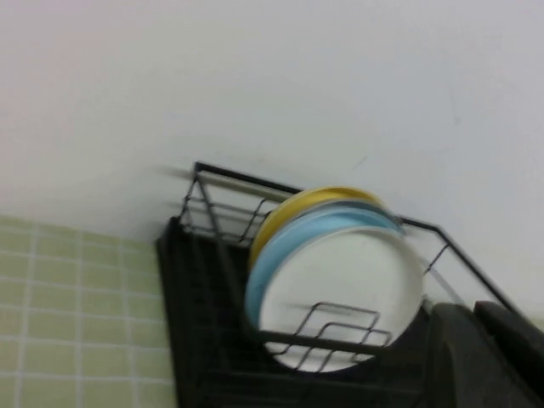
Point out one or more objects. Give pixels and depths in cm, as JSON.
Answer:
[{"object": "plate", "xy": [340, 289], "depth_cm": 59.6}]

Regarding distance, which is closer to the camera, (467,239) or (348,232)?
(348,232)

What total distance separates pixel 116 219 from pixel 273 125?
253 mm

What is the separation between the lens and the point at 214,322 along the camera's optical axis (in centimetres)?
56.5

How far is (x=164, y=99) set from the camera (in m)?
0.645

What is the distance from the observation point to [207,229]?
2.448 ft

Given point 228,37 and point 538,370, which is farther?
point 228,37

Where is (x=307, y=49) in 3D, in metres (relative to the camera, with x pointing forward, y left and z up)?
(0.644, -0.048, 0.202)

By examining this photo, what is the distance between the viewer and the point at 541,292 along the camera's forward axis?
1.064 m

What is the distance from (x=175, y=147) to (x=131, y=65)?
0.395ft

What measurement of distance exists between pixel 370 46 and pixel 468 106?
0.191 metres

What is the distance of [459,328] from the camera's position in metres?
0.096

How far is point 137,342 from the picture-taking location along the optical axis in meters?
0.550

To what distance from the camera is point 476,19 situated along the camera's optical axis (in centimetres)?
66.7

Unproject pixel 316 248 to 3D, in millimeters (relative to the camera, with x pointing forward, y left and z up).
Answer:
(565, -53, -42)

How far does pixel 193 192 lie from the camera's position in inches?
28.26
